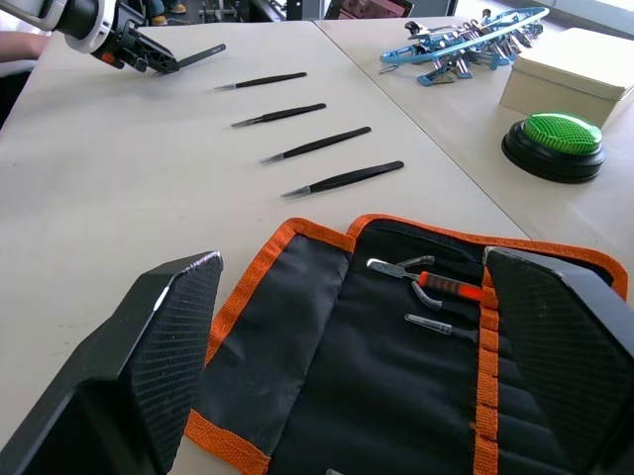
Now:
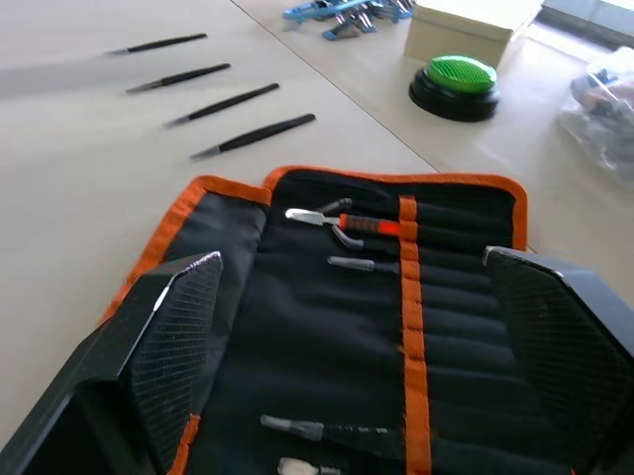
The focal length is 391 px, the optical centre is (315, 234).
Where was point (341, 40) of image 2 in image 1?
[436, 85]
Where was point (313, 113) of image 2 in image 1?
[402, 160]
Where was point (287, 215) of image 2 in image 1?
[369, 265]
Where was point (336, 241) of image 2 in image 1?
[415, 299]
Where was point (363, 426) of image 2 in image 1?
out of view
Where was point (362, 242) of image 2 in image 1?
[441, 303]
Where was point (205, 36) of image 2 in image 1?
[305, 75]
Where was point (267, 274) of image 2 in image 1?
[345, 323]
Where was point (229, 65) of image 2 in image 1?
[324, 105]
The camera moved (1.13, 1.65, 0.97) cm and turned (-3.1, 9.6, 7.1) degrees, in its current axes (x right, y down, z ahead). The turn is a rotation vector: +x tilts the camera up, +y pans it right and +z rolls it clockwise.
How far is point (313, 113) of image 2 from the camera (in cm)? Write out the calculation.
Same point in image 1: (402, 160)
Lens distortion: small
With the camera's turn undone = (402, 160) rotated by (3.1, -9.6, -7.1) degrees = (325, 134)
Disparity in y = 134 - 113 = 21 px
Pixels from centre = 134 - 234 = -100 px
Depth = (focal length * move down - pixels from centre * move ahead) / disparity = (391 * 1.65 - (-100) * 0.97) / 21 = (645.15 - (-97)) / 21 = 742.15 / 21 = 35.3 cm
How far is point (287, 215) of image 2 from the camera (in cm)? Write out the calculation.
Same point in image 1: (369, 265)
Lens distortion: small
With the camera's turn undone = (369, 265) rotated by (3.1, -9.6, -7.1) degrees = (305, 241)
Disparity in y = 241 - 215 = 26 px
Pixels from centre = 241 - 234 = 7 px
Depth = (focal length * move down - pixels from centre * move ahead) / disparity = (391 * 1.65 - 7 * 0.97) / 26 = (645.15 - 6.79) / 26 = 638.36 / 26 = 24.6 cm
